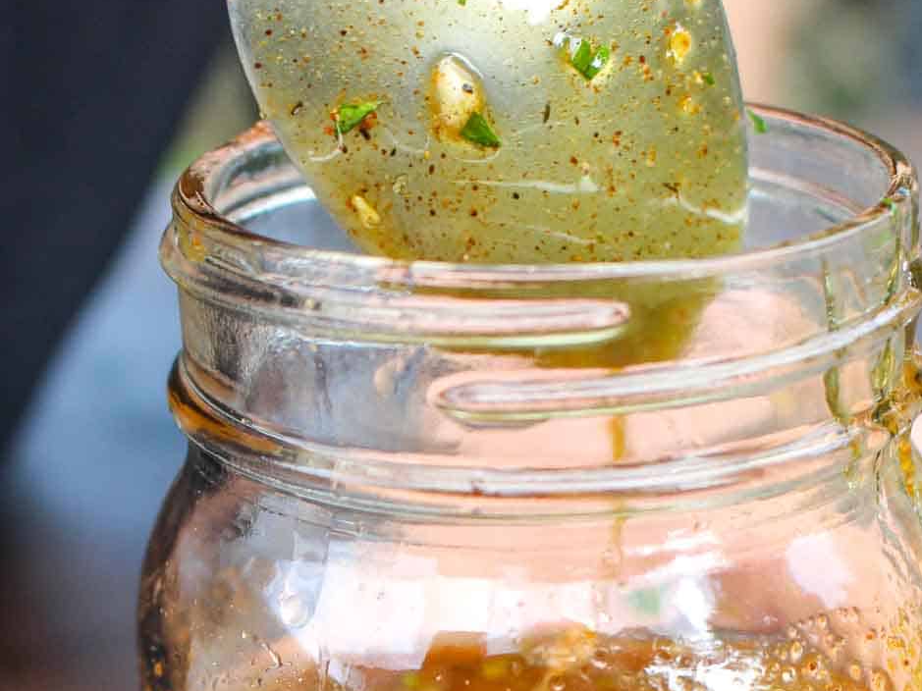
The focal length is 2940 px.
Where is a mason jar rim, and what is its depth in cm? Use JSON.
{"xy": [559, 332], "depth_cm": 26.4}
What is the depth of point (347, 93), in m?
0.27
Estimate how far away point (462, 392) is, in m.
0.27
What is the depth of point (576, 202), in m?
0.28
